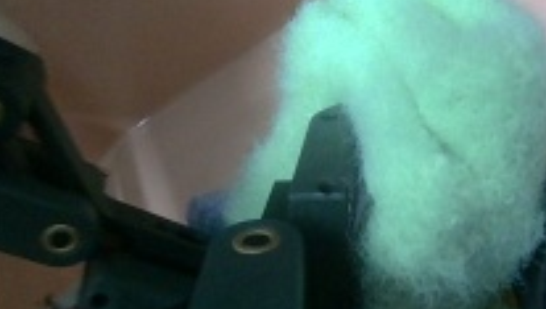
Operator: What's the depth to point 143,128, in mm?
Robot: Approx. 238mm.
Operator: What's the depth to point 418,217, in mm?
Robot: Approx. 71mm.
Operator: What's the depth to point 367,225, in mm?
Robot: Approx. 75mm.
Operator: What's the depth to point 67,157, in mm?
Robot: Approx. 105mm.
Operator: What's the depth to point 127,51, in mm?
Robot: Approx. 212mm.
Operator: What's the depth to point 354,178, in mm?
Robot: Approx. 77mm.
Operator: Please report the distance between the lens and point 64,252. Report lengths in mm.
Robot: Approx. 99mm.
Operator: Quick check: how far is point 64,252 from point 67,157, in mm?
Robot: Approx. 17mm.
